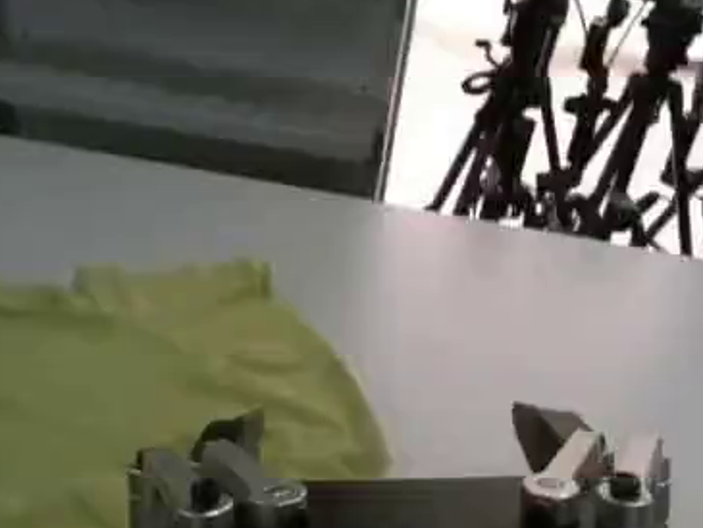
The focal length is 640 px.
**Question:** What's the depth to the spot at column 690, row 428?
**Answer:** About 43.1 cm

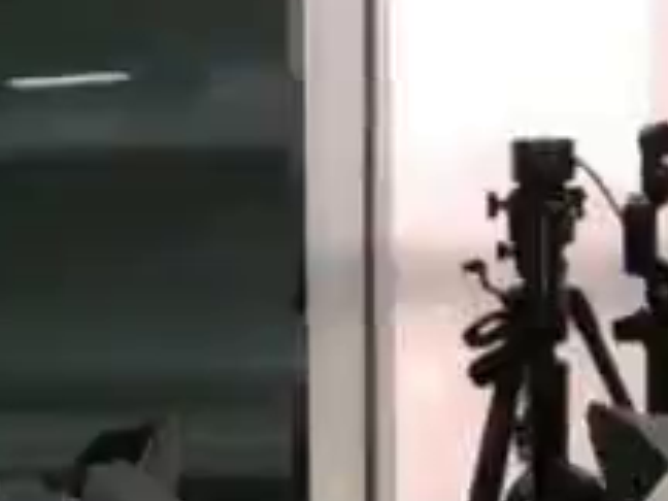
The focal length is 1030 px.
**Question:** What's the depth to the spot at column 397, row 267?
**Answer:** About 157.5 cm

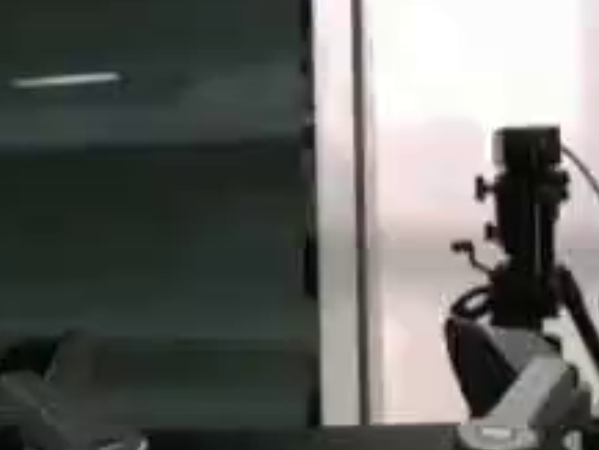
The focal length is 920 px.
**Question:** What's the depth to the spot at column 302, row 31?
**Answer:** About 95.3 cm

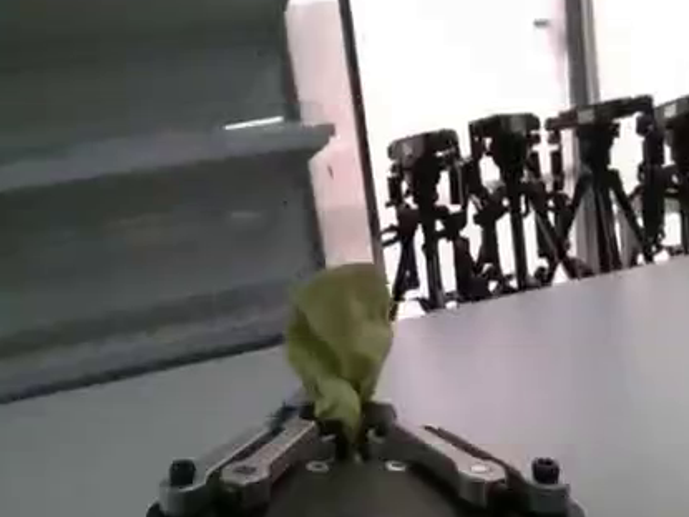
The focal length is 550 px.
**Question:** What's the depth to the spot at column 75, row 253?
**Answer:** About 129.2 cm

